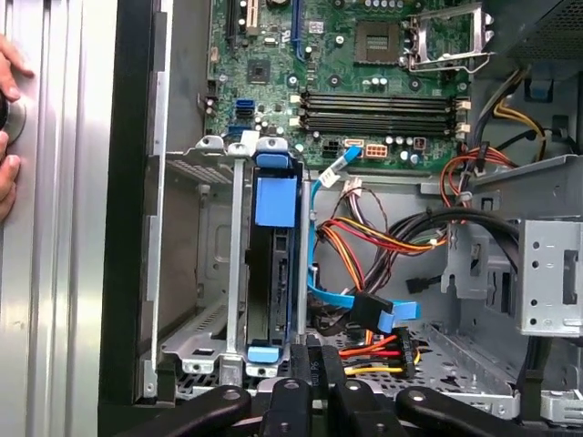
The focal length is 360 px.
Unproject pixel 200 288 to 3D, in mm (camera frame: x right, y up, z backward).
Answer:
(-89, -64, -353)

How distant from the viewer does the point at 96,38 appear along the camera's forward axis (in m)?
0.365

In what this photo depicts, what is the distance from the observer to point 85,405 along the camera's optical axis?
36.3 centimetres

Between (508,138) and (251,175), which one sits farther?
(508,138)

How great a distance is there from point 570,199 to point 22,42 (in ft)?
1.632

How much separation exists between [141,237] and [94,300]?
0.229 metres

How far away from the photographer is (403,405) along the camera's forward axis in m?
0.104

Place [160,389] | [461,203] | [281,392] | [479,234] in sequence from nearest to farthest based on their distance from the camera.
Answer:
[281,392] → [160,389] → [479,234] → [461,203]

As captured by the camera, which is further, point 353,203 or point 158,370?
point 353,203

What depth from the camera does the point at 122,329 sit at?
0.600 ft

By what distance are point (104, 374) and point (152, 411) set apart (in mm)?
31

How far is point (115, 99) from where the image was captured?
0.605 feet

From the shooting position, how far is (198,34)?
31.8 cm

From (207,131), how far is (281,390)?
277 millimetres

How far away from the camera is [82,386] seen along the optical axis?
36.3 centimetres

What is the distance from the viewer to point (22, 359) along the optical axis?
0.363 metres

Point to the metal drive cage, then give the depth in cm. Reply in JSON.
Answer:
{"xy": [196, 273], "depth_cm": 34.5}

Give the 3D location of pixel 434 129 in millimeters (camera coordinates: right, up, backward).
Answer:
(132, 86, -331)

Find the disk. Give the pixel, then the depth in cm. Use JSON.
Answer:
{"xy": [276, 284], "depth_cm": 20.2}
